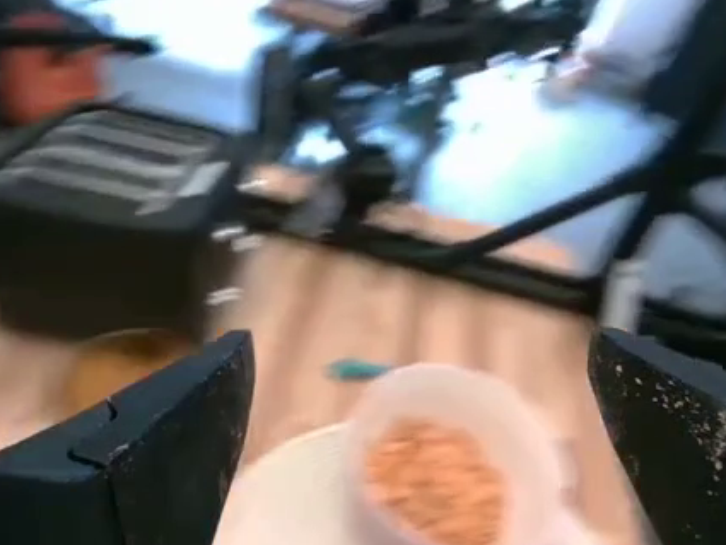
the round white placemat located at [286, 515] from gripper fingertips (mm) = 426
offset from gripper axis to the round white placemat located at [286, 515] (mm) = 86 to the left / 315 down
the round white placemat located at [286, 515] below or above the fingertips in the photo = below
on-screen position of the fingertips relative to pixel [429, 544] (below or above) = above
